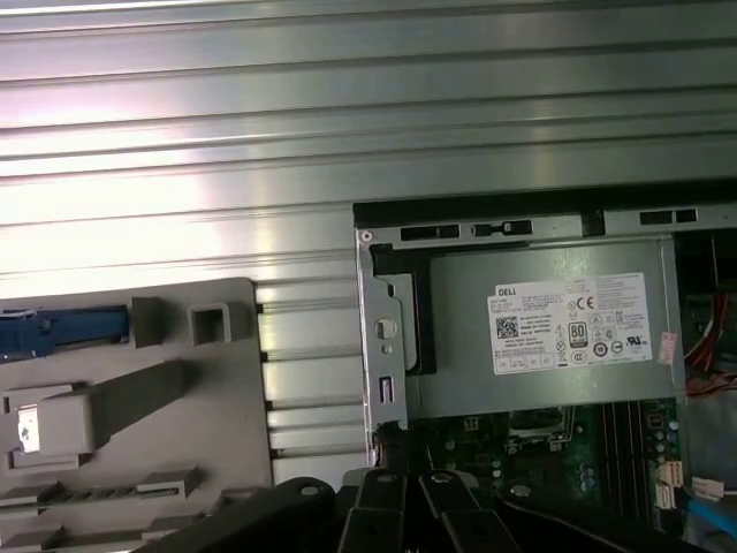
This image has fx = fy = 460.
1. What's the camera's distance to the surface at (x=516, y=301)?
21.7 centimeters
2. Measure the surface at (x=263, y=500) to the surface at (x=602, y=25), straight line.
44.5 centimeters
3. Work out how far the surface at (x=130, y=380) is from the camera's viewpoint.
28.2 centimeters
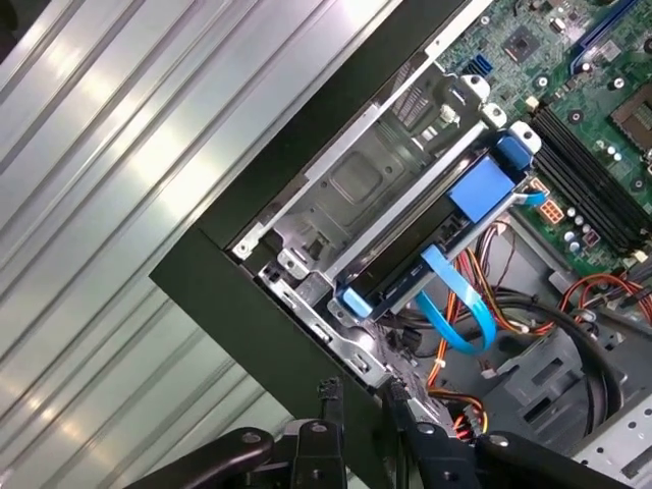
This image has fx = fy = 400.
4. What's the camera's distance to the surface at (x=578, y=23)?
31.6 centimeters
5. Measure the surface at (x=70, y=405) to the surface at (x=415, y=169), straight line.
40.5 centimeters
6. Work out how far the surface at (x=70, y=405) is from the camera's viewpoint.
39.9 centimeters
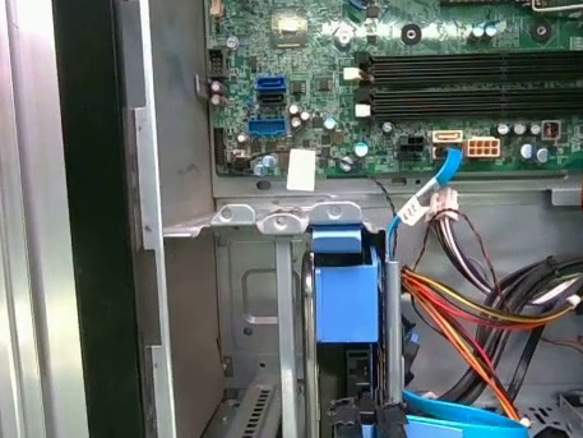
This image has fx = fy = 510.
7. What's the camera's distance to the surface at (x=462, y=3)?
28.9 centimeters
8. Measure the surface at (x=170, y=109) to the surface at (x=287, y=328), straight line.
12.9 centimeters
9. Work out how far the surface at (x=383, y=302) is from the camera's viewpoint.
17.8 centimeters
